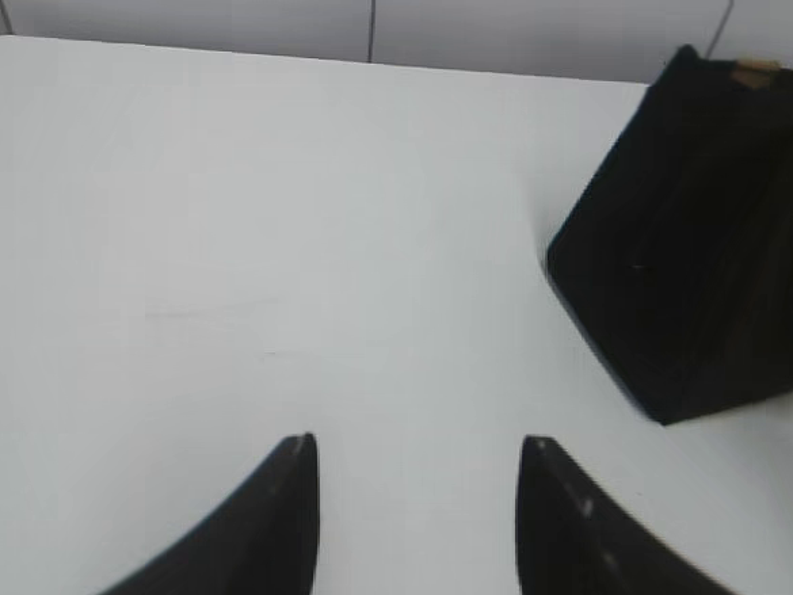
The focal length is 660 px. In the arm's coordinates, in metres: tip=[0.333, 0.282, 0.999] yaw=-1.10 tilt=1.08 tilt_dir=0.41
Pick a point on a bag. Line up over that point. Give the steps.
Bag: pixel (704, 243)
Spot straight below the gripper: below the picture
Error right in the picture ≈ 0.172 m
Error up in the picture ≈ 0.212 m
Picture right, in the arm's axes = (cos(yaw), sin(yaw)) = (cos(-1.10), sin(-1.10)) = (0.454, -0.891)
Picture up, in the arm's axes = (-sin(yaw), cos(yaw)) = (0.891, 0.454)
Move = error right × picture right + error up × picture up = 0.172 × (0.454, -0.891) + 0.212 × (0.891, 0.454) = (0.267, -0.057) m
Target = tip + move = (0.333, 0.282) + (0.267, -0.057) = (0.600, 0.225) m
Distance to move = √(0.267² + (-0.057)²) = 0.273 m
Already lined up (within 0.02 m)? 0.273 ≥ 0.02, so no
